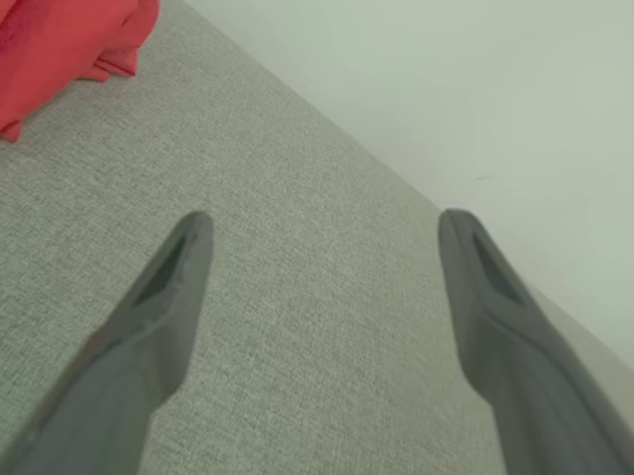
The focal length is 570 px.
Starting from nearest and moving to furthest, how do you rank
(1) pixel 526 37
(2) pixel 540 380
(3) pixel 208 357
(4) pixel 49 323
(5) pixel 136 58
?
(2) pixel 540 380
(4) pixel 49 323
(3) pixel 208 357
(5) pixel 136 58
(1) pixel 526 37

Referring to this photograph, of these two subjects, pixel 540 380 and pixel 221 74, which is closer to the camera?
pixel 540 380

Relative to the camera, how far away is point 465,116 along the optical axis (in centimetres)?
61.0

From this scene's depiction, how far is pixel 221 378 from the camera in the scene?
0.733 ft

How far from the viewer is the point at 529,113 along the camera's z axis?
60.1cm

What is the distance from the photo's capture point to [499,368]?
81 millimetres

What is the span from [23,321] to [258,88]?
0.26m

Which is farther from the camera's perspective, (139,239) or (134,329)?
(139,239)

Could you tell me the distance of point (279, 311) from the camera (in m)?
0.26

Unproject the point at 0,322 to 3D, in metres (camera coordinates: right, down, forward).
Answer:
(-0.103, 0.028, 0.183)

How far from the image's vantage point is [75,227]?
22.0 cm

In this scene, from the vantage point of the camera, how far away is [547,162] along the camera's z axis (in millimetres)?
632

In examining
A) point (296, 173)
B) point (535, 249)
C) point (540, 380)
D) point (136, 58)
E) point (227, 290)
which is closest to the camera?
point (540, 380)

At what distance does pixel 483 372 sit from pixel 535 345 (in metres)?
0.01

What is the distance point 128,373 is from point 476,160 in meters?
0.61

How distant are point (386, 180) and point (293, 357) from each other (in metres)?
0.23

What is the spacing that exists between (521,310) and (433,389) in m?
0.23

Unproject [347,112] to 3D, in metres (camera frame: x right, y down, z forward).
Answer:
(0.034, -0.140, 0.618)

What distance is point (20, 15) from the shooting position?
21.0 cm

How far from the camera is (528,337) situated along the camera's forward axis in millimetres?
77

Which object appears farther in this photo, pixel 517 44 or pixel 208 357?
pixel 517 44

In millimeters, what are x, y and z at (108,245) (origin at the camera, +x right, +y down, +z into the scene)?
(-83, 3, 225)

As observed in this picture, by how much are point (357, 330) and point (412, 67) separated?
37.9cm
